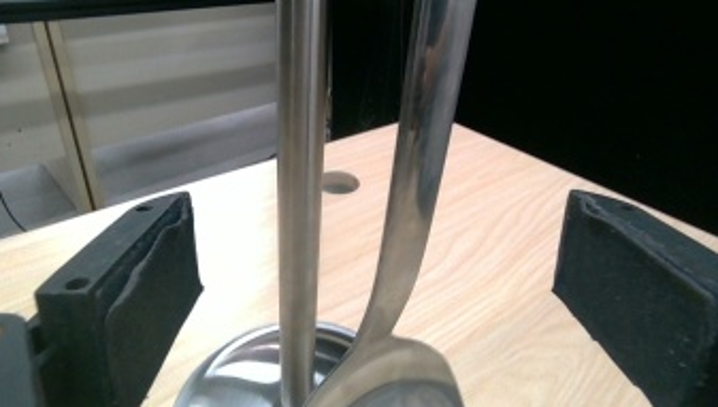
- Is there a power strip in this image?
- nope
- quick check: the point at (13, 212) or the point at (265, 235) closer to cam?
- the point at (265, 235)
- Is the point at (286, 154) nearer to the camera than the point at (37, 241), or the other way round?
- the point at (286, 154)
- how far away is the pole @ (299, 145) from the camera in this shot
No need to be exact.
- 0.17 meters
